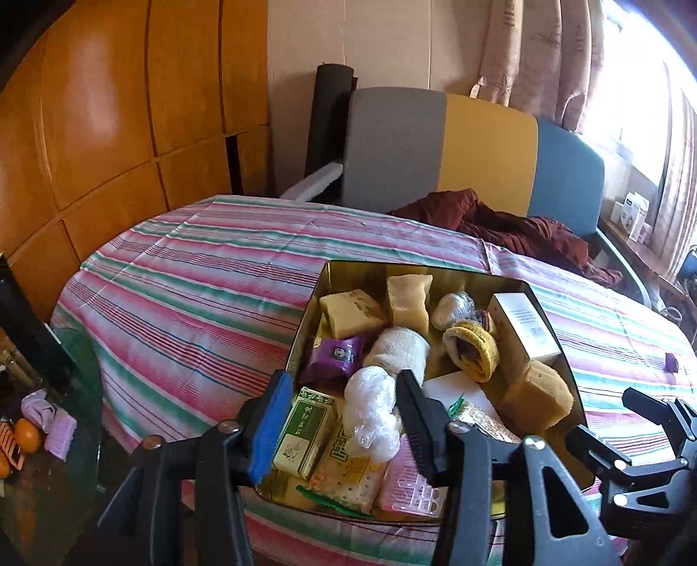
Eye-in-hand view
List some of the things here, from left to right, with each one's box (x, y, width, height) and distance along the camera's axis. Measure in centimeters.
gold metal tray: [257, 261, 337, 265]; 17.5 cm
cracker package: [273, 387, 64, 92]; 19.7 cm
purple snack package: [299, 336, 65, 47]; 24.5 cm
cracker package: [309, 421, 78, 93]; 16.5 cm
yellow sponge: [320, 289, 68, 51]; 28.5 cm
clear plastic bag: [343, 366, 58, 97]; 16.2 cm
yellow sponge: [387, 274, 46, 63]; 28.7 cm
dark red cloth: [391, 189, 232, 98]; 50.4 cm
clear plastic bag: [430, 291, 45, 40]; 28.9 cm
yellow fabric roll: [443, 320, 57, 63]; 23.3 cm
cracker package: [449, 398, 72, 45]; 17.9 cm
white box: [488, 293, 73, 90]; 22.9 cm
yellow sponge: [498, 360, 76, 74]; 17.5 cm

